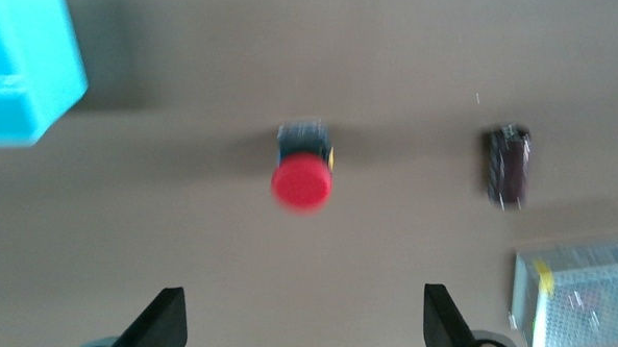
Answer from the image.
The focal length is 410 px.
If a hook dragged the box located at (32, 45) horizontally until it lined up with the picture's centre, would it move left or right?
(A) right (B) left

A

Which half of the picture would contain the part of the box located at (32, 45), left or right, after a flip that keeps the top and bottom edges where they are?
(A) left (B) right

B

